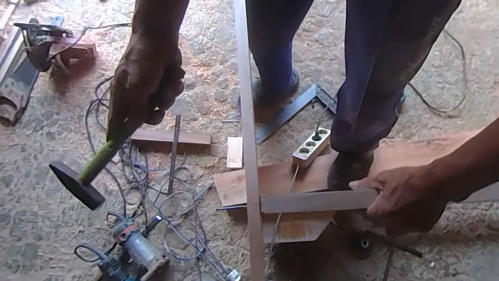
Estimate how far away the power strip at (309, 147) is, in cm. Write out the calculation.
Edges: (329, 129), (295, 165)
Physical span ≈ 18.0 cm
Span in the image = √((329 - 295)² + (165 - 129)²) = 50 px
Focal length ≈ 270 px
Depth = focal length · physical span / span in the image = 270 · 18.0 / 50 = 97.2 cm
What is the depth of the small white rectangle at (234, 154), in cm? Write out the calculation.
Edges: (234, 137), (234, 168)
Physical span ≈ 12.2 cm
Span in the image = 168 - 137 = 31 px
Depth = focal length · physical span / span in the image = 270 · 12.2 / 31 = 106.3 cm
